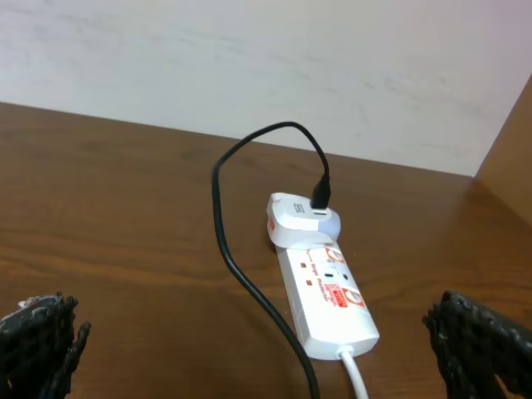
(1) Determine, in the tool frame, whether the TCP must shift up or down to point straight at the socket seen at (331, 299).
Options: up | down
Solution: down
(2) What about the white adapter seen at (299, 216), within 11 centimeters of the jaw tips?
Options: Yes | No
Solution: No
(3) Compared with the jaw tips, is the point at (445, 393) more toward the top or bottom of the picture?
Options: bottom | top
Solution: bottom
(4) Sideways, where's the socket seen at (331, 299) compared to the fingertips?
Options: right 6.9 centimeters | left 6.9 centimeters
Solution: right 6.9 centimeters
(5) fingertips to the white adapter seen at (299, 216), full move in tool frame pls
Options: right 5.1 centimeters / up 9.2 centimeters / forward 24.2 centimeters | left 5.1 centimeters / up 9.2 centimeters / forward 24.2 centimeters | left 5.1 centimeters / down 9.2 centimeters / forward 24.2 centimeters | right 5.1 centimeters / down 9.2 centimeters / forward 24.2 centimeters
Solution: right 5.1 centimeters / down 9.2 centimeters / forward 24.2 centimeters
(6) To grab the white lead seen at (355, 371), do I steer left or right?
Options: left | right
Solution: right
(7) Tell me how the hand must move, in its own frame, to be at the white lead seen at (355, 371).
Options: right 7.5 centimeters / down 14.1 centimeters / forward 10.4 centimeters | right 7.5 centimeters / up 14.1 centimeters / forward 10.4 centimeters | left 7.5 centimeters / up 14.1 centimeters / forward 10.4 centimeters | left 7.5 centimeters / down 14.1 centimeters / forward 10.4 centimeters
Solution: right 7.5 centimeters / down 14.1 centimeters / forward 10.4 centimeters
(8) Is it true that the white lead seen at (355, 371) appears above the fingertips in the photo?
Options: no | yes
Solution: no
